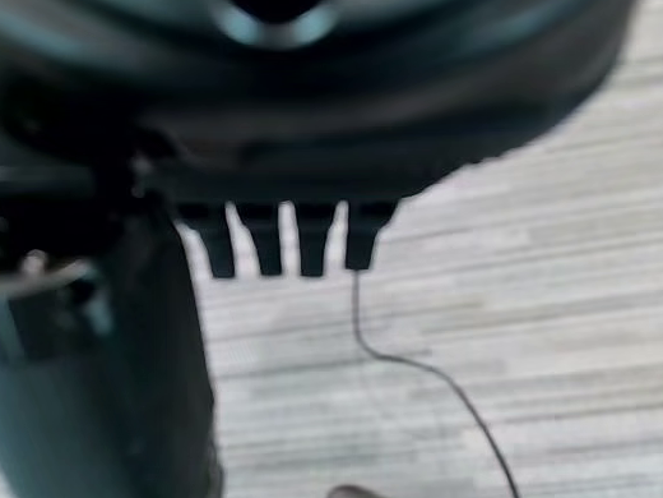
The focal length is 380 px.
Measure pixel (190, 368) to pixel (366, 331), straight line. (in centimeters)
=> 65.6
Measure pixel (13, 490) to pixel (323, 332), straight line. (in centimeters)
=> 68.0
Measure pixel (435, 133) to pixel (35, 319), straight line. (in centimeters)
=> 7.1
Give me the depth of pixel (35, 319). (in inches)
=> 2.4
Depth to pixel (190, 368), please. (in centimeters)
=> 8.6
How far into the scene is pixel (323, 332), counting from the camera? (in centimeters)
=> 74.1
